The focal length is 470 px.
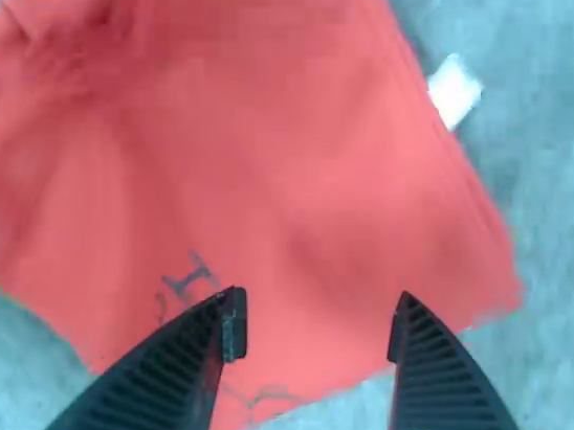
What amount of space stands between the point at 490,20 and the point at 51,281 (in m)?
0.174

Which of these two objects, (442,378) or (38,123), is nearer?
(442,378)

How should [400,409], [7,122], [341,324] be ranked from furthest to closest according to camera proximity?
[341,324], [7,122], [400,409]

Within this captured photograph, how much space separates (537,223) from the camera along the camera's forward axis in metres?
0.176

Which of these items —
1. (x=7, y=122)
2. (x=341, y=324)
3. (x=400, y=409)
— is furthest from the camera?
(x=341, y=324)

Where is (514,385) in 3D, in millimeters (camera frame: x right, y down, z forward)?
(98, 73, 209)

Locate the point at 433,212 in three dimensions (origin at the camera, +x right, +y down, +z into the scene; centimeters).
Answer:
(5.3, -0.1, 17.5)

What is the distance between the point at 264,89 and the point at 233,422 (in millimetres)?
148

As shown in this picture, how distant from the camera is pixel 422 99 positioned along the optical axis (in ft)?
0.513

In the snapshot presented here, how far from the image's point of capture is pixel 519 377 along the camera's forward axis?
207 mm

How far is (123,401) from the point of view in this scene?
0.085 metres

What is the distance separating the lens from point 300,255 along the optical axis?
18.2 cm

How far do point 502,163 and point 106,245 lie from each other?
0.143m

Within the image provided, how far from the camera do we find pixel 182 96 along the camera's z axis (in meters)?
0.158

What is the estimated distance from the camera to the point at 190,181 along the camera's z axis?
0.169 metres

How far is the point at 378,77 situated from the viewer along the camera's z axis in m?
0.153

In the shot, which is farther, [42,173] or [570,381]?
[570,381]

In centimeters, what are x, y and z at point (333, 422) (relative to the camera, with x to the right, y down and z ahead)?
(2.1, 9.4, 21.7)

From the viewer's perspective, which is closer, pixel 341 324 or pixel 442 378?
pixel 442 378

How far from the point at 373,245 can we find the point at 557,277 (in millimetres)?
71

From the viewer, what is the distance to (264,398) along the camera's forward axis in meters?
0.209

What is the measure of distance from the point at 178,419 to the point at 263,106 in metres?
0.105
